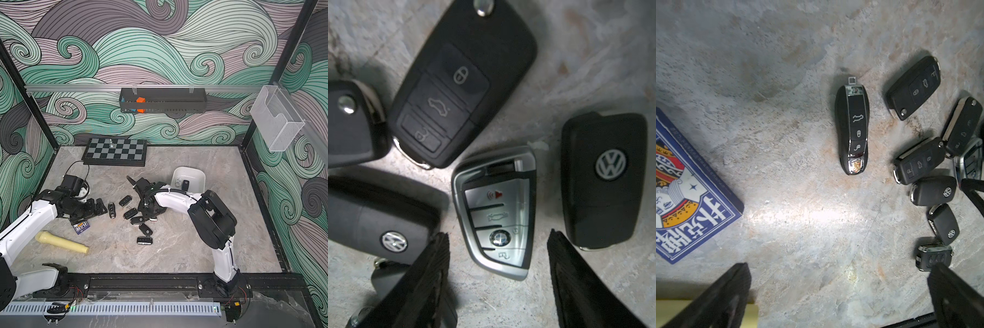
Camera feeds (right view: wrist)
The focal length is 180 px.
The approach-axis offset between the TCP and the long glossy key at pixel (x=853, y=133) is 9.4 cm.
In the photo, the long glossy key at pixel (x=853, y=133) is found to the right of the gripper.
